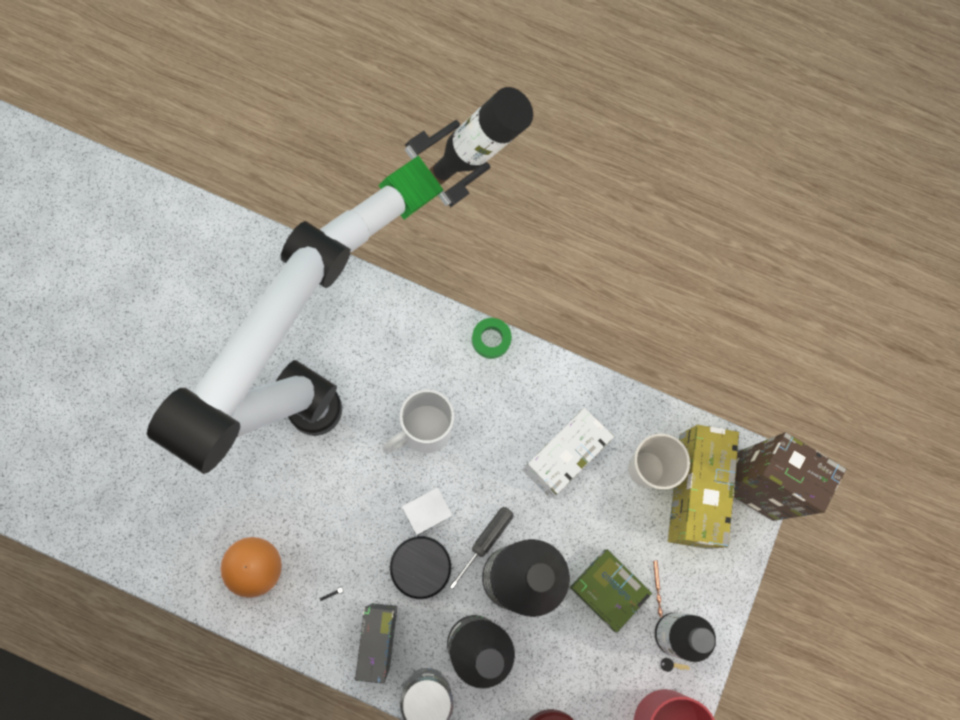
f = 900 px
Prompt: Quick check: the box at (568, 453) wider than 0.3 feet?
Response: No.

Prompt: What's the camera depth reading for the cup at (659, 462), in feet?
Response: 4.3 feet.

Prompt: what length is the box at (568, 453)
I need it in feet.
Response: 0.4 feet.

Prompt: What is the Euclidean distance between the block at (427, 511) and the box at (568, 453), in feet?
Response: 0.7 feet.

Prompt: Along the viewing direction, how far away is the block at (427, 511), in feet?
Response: 4.1 feet.

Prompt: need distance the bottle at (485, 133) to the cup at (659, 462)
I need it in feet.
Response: 1.7 feet.

